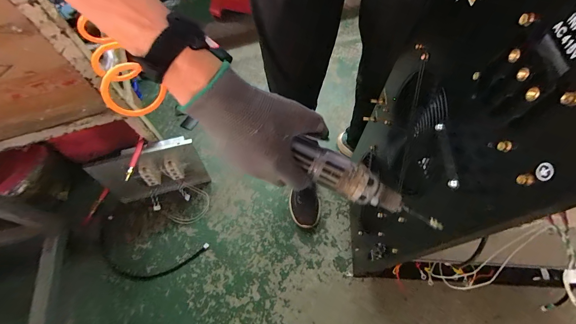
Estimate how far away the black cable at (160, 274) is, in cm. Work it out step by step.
Endpoints: (100, 223), (204, 252)
Real size ≈ 35.4 cm
Size in the image = sqrt((204 - 100)^2 + (252 - 223)^2) = 108 px
Focal length ≈ 270 px
Distance from the camera = focal length * real size / size in the image = 270 * 35.4 / 108 = 88.5 cm
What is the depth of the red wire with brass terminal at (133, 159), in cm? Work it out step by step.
Endpoints: (143, 138), (125, 181)
Real size ≈ 13.7 cm
Size in the image = sqrt((143 - 125)^2 + (181 - 138)^2) = 47 px
Distance from the camera = focal length * real size / size in the image = 270 * 13.7 / 47 = 78.7 cm
